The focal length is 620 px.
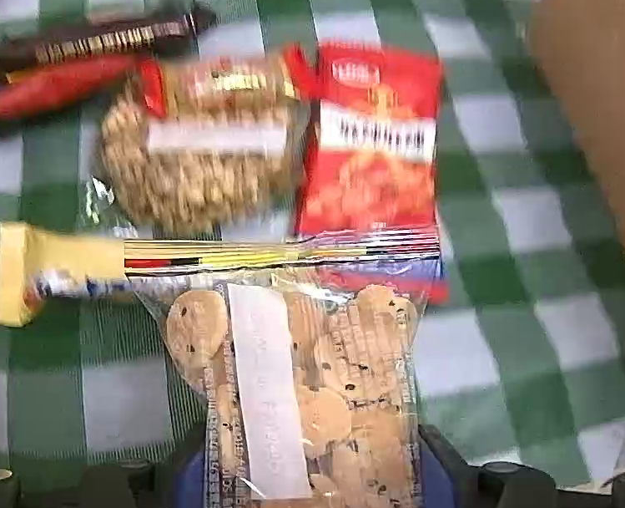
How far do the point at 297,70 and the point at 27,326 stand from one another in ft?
0.49

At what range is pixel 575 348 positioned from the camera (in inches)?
9.52

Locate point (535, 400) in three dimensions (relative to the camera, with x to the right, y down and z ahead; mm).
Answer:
(88, 57, 228)

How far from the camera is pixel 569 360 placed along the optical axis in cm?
23.8

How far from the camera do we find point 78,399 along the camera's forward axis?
204 millimetres

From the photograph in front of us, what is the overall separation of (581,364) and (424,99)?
145mm

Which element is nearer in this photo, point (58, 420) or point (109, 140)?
point (58, 420)

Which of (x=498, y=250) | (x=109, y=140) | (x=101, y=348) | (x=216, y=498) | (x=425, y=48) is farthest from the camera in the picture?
(x=425, y=48)

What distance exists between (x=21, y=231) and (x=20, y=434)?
75 millimetres

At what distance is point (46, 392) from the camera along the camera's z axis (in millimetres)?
203

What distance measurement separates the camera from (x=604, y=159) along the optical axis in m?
0.28

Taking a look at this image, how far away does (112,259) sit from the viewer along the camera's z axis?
0.20 meters

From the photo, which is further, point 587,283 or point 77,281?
point 587,283

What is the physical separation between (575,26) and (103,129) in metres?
0.23

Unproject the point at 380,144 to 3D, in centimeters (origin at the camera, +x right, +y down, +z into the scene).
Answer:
(3.1, -4.9, 27.5)

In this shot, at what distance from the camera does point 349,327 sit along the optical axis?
14.4cm

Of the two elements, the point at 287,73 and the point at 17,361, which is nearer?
the point at 17,361

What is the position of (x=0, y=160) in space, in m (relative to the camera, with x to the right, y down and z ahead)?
(-0.141, -0.043, 0.254)

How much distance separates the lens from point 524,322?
246 mm

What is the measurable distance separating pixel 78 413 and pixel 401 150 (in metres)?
0.17

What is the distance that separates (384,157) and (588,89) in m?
0.11

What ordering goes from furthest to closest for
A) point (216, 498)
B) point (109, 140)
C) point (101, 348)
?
point (109, 140) > point (101, 348) > point (216, 498)

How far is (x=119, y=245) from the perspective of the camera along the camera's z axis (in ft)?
0.67
